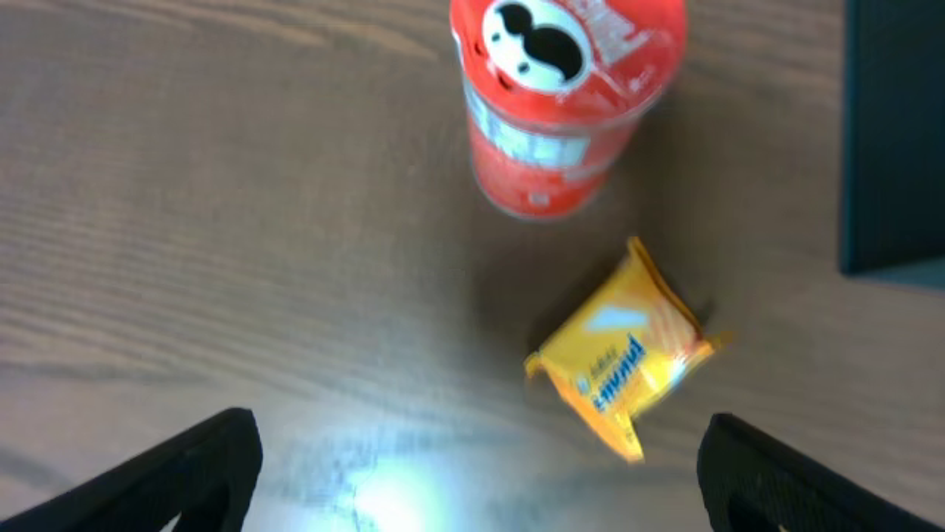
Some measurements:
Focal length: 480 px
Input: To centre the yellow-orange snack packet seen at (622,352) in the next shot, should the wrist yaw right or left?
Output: Right
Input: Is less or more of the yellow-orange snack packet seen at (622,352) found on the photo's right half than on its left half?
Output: More
